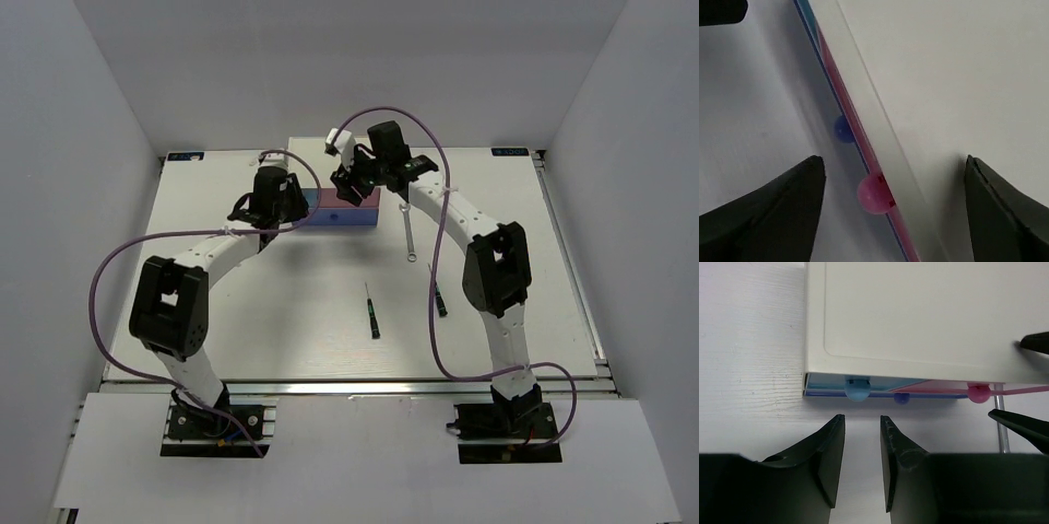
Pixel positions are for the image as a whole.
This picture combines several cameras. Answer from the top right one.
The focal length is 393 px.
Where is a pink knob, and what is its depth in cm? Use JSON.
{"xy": [874, 193], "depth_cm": 17.4}
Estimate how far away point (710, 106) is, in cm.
28.2
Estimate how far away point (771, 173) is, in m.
0.286
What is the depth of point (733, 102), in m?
0.285
